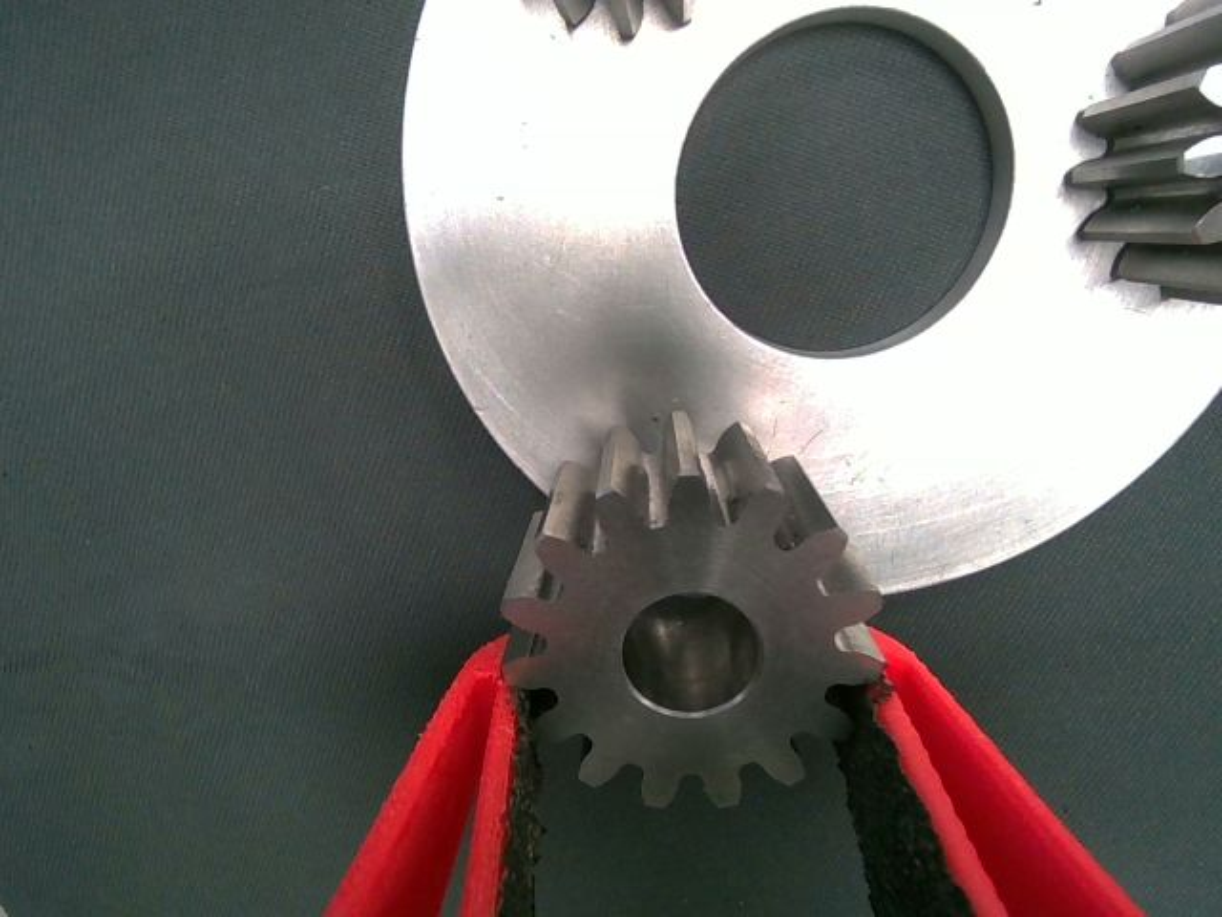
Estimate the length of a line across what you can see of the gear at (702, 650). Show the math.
Physical span ~ 5.0 cm
Edges: (583, 467), (790, 783)
Span in the image = sqrt((790 - 583)**2 + (783 - 467)**2) = 378 px
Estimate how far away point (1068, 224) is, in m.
0.110
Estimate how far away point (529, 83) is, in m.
0.110
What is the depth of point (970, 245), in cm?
11.7
